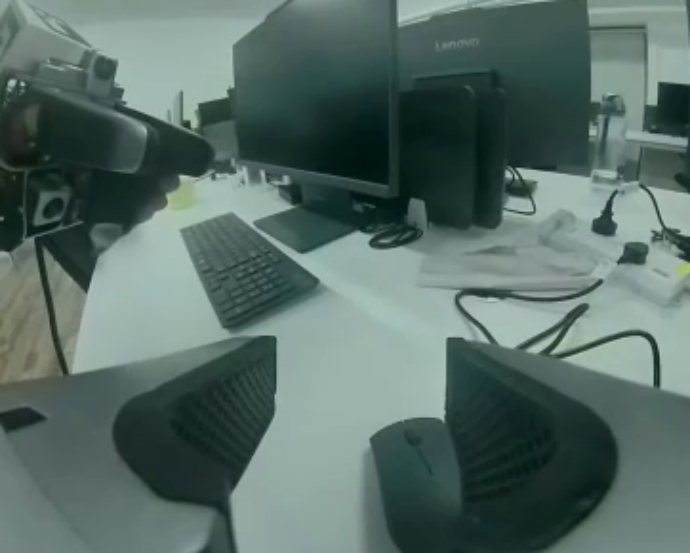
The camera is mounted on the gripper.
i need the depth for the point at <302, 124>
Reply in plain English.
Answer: The point at <302, 124> appears at a camera distance of 43.5 centimeters.
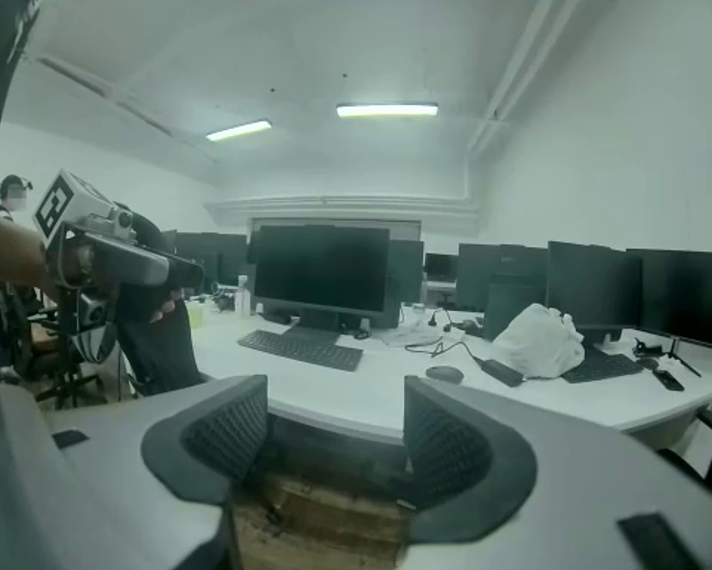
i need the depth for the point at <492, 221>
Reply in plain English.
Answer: The point at <492, 221> appears at a camera distance of 306.9 centimeters.
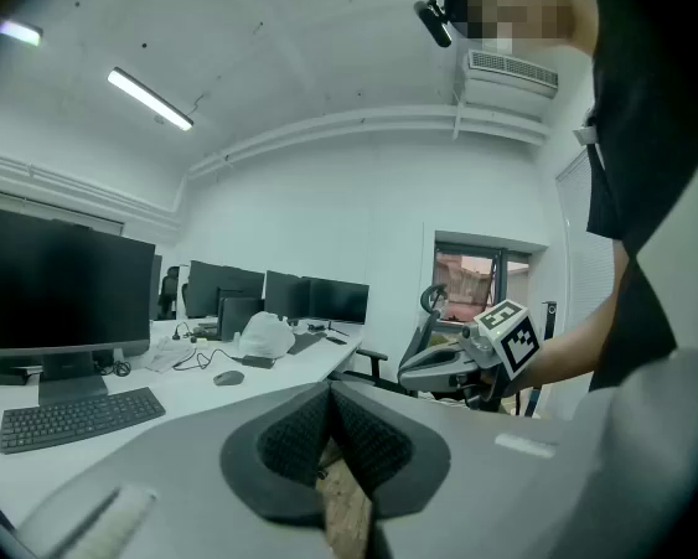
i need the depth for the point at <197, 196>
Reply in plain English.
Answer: The point at <197, 196> appears at a camera distance of 276.3 centimeters.
